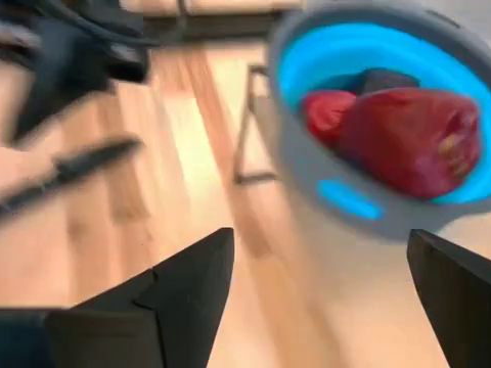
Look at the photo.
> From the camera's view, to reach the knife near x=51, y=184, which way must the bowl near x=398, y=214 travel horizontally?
left
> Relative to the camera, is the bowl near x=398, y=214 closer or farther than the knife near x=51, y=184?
closer
